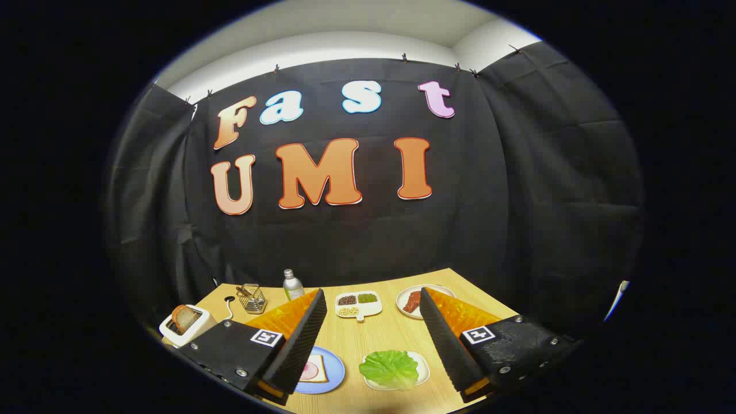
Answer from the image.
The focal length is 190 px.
> Any bottle in view? Answer in JSON.
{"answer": true}
